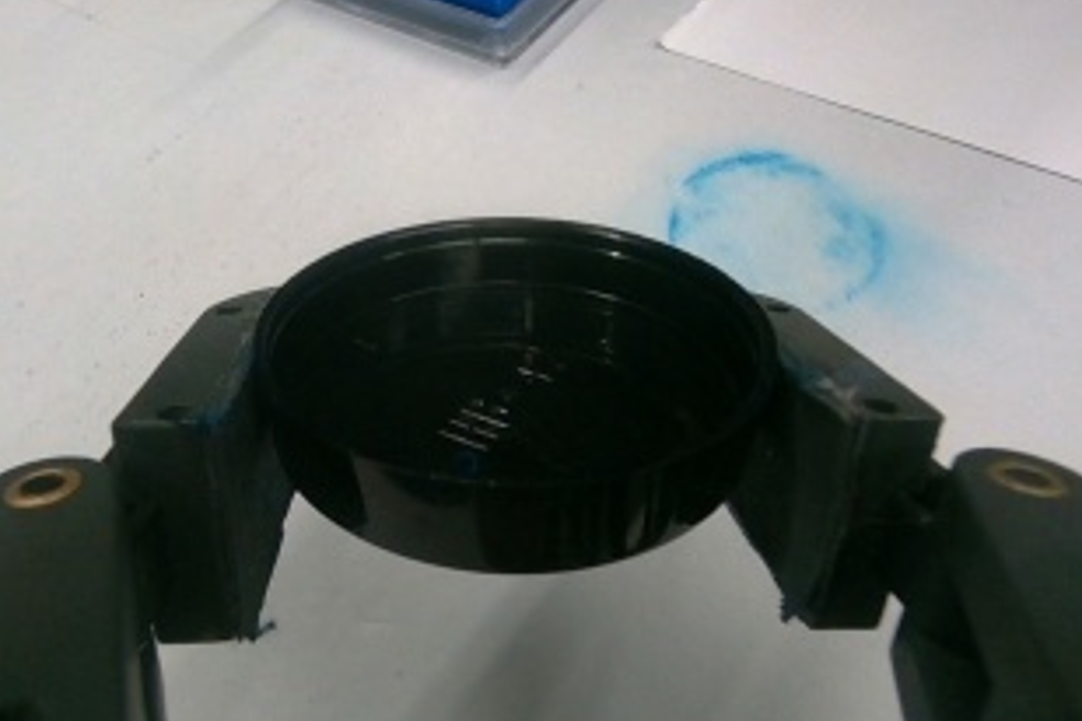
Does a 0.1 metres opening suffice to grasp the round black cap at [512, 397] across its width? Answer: yes
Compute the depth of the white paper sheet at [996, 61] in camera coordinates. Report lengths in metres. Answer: 0.184 metres
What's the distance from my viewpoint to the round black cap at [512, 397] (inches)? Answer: 4.1 inches
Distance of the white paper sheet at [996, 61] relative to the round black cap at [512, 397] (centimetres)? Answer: 17.0 centimetres
